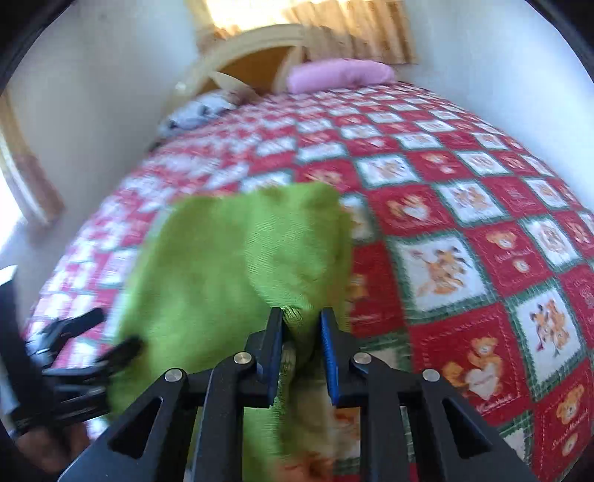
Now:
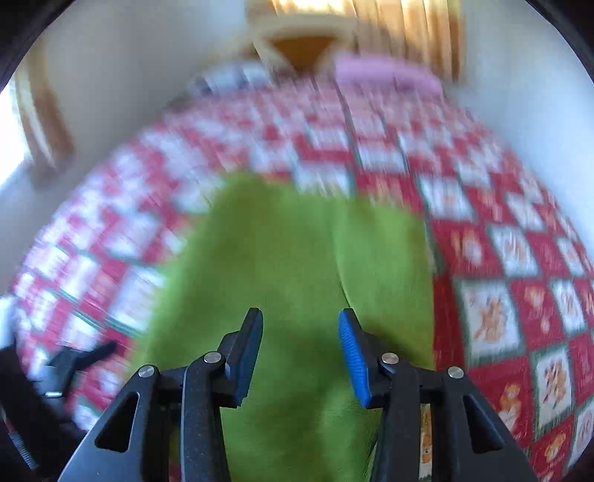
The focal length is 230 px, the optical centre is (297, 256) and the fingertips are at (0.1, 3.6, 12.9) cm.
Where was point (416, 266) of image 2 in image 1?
[317, 231]
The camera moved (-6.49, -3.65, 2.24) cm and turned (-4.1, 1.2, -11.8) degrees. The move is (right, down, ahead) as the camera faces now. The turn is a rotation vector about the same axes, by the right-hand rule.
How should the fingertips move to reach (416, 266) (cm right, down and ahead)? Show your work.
Match in image 1: (317, 231)
Lens distortion: too large to triangulate
Depth ~ 15.9 cm
Right of the camera ~ 9.2 cm
Down from the camera ~ 0.8 cm
Offset = (right, down, depth) - fingertips = (9.2, 0.8, 15.9) - (0.1, 3.6, 12.9) = (9.1, -2.8, 3.0) cm
Is that point where the fingertips would close? no
